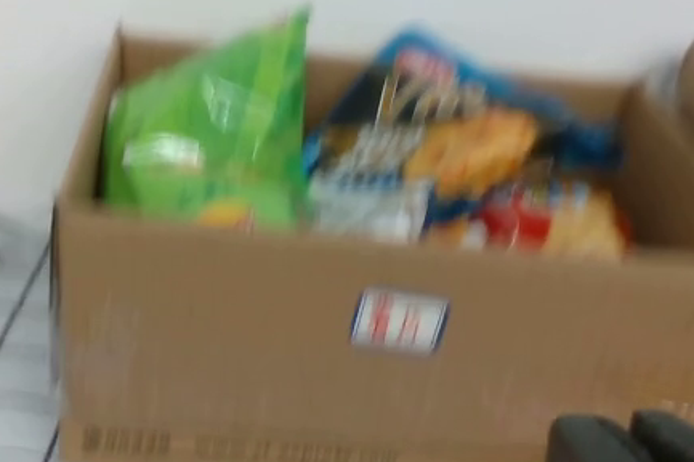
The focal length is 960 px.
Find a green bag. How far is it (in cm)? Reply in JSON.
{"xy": [204, 137], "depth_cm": 47.6}
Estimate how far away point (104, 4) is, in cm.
55.6
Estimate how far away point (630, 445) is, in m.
0.100
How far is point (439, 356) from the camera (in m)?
0.401
